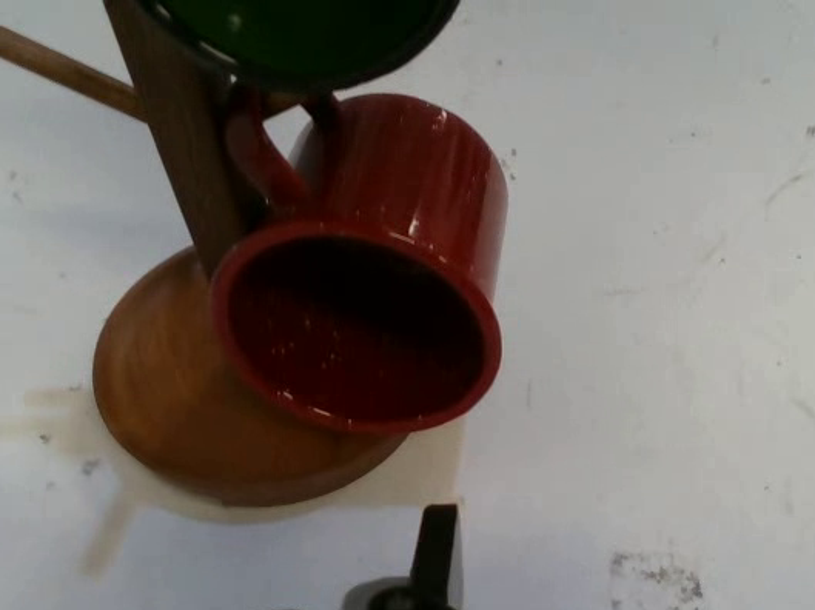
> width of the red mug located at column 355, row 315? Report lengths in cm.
9.0
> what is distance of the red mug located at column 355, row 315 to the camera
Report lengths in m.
0.380
